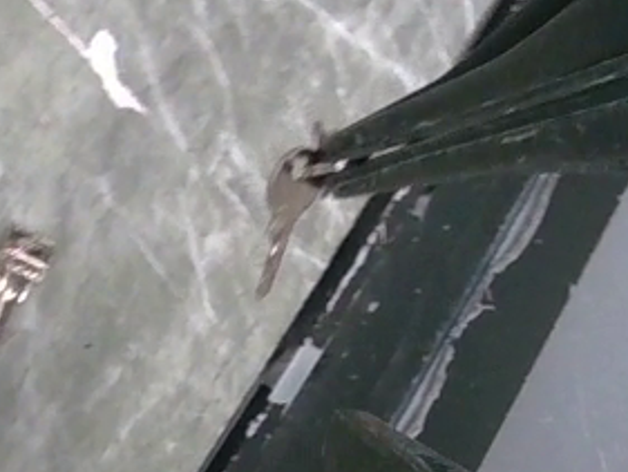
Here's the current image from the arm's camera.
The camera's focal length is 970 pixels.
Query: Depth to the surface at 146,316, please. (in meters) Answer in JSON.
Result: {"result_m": 0.347}
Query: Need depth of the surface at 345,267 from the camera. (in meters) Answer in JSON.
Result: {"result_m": 0.412}
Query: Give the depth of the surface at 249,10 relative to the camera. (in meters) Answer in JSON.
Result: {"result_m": 0.377}
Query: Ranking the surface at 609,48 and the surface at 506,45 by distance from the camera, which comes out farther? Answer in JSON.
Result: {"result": "surface at 506,45"}
